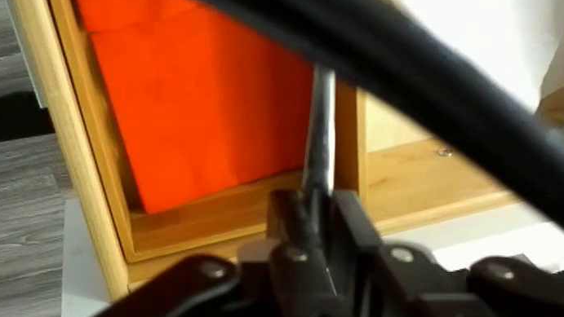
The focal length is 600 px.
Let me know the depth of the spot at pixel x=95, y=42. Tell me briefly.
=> The distance from the camera to the spot at pixel x=95, y=42 is 33.8 centimeters.
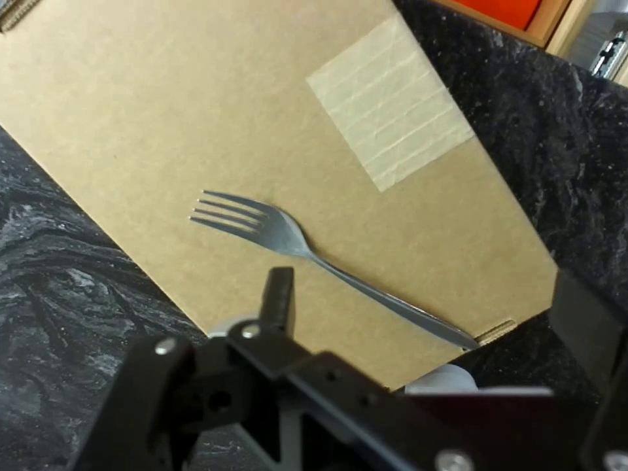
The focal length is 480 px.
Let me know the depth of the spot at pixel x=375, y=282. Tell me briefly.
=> The distance from the camera to the spot at pixel x=375, y=282 is 29.7 centimeters.
